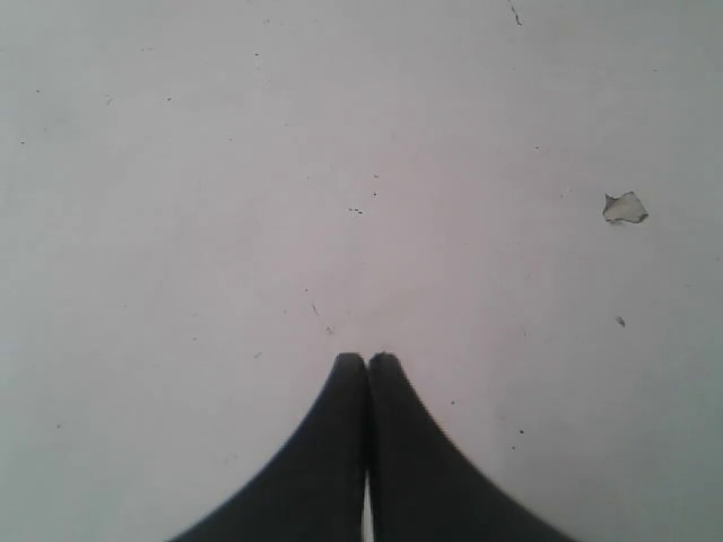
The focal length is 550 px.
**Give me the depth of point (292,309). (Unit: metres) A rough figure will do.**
It's roughly 0.28 metres from the lens.

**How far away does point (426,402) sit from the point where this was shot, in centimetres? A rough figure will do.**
It's 24 centimetres away.

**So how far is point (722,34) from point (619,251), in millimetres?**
Roughly 212 millimetres.

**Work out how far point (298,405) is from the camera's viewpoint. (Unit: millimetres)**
Approximately 249 millimetres.

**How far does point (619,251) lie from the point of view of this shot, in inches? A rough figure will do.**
It's about 11 inches away.

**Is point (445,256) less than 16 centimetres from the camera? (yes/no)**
no

